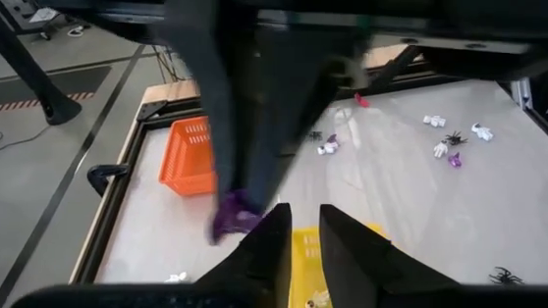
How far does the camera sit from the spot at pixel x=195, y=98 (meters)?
I'd say 0.718 m.
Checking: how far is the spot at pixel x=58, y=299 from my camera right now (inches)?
The spot at pixel x=58, y=299 sits about 1.4 in away.
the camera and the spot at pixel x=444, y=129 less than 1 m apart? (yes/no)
Yes
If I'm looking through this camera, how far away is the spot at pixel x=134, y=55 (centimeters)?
310.7 cm or so.
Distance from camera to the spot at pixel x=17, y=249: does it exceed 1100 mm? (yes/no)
Yes
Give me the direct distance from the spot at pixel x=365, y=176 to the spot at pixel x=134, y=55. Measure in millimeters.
Close to 3164 mm.
